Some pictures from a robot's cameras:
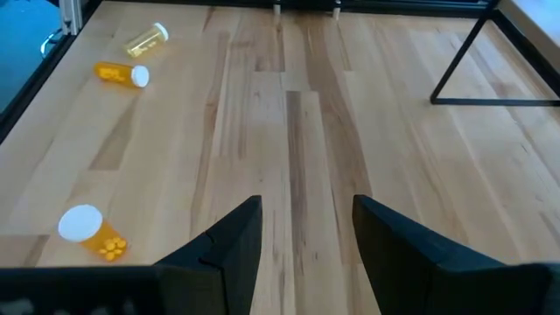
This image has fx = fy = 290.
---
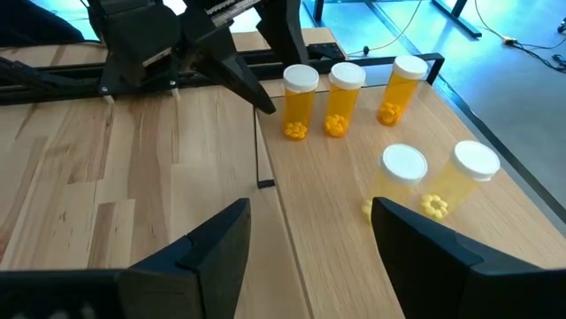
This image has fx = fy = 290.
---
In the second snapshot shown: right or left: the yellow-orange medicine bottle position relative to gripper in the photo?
Right
